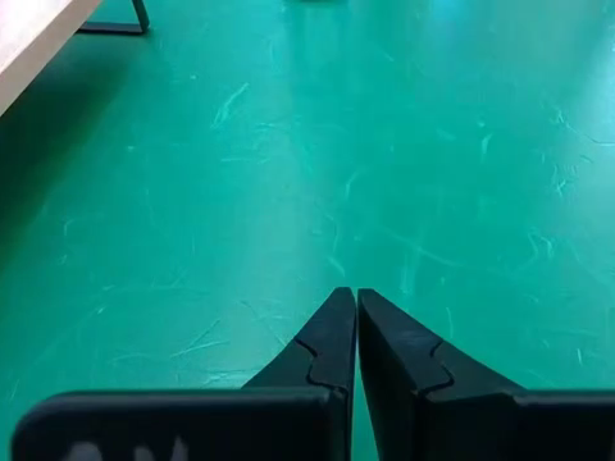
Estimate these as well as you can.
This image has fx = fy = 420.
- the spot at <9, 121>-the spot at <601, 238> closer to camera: The spot at <601, 238>.
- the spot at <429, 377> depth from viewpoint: 6.1cm.
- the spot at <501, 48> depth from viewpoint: 27.0cm.
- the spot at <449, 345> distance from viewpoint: 7.2cm.
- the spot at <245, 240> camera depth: 17.8cm.
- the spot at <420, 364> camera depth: 6.5cm.
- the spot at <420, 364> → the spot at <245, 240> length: 12.2cm.
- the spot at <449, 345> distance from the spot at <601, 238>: 15.0cm.
